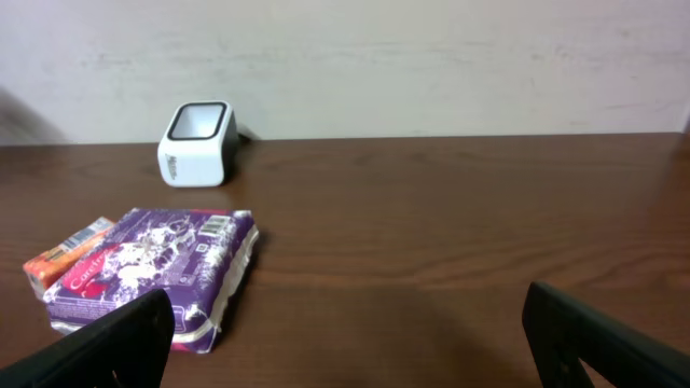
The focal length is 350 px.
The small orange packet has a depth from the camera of 0.283 m.
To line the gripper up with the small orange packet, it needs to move 0.242 m left.
